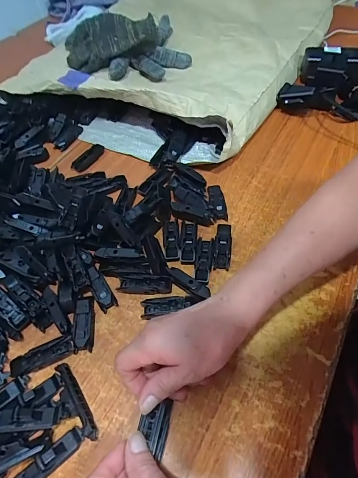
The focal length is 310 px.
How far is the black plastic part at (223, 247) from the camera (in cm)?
42.1
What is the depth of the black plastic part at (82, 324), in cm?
36.9
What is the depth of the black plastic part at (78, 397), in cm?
31.9
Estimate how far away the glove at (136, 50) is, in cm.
60.1
